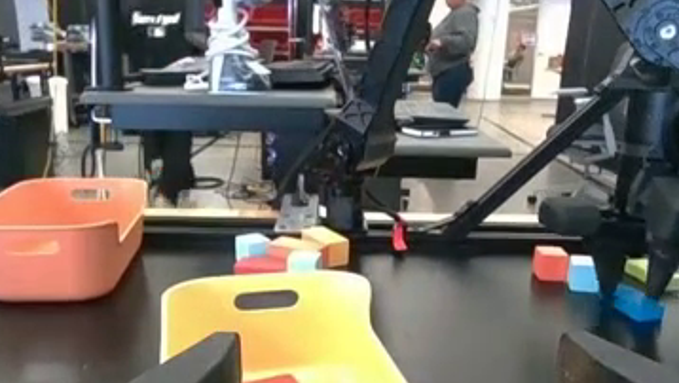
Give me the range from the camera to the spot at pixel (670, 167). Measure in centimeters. About 54.5 cm.
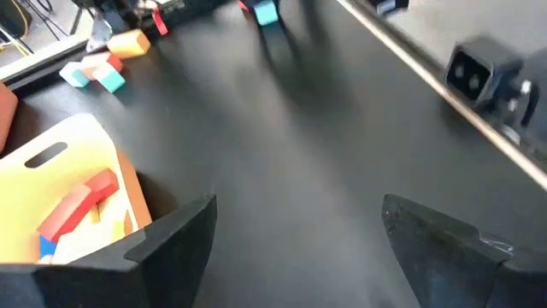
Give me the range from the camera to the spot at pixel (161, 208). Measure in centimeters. About 30.4 cm.
